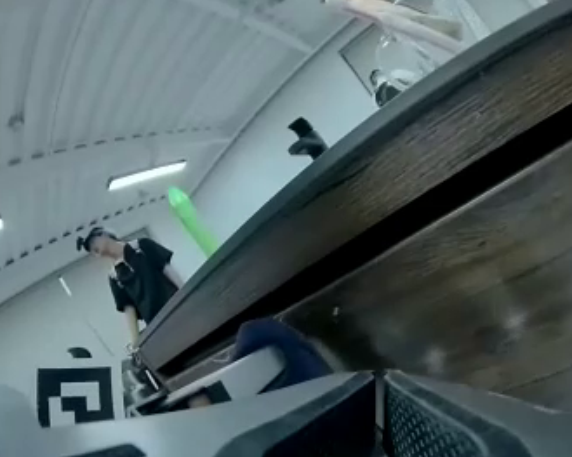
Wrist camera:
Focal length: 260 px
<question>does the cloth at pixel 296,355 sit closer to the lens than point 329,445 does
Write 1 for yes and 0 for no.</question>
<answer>0</answer>
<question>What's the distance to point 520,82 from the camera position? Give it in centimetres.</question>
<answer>Point 520,82 is at a depth of 11 cm.</answer>
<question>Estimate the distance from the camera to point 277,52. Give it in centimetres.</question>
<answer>Seen from the camera, point 277,52 lies at a depth of 338 cm.</answer>
